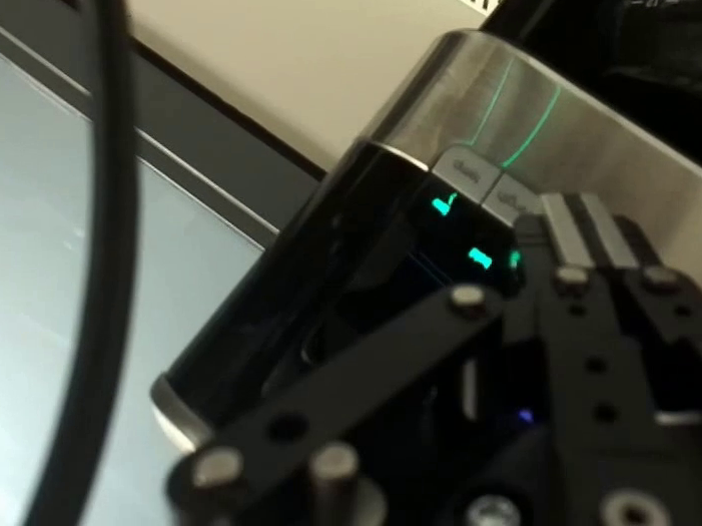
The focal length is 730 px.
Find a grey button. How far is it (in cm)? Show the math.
Position in the image: (462, 168)
Edges: (442, 154), (489, 188)
Size in the image = sqrt((489 - 442)^2 + (188 - 154)^2) = 58 px
Physical size: about 1.6 cm
Depth = focal length * physical size / size in the image = 730 * 1.6 / 58 = 20.1 cm
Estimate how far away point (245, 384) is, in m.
0.182
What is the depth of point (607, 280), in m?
0.133
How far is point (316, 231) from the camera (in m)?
0.198
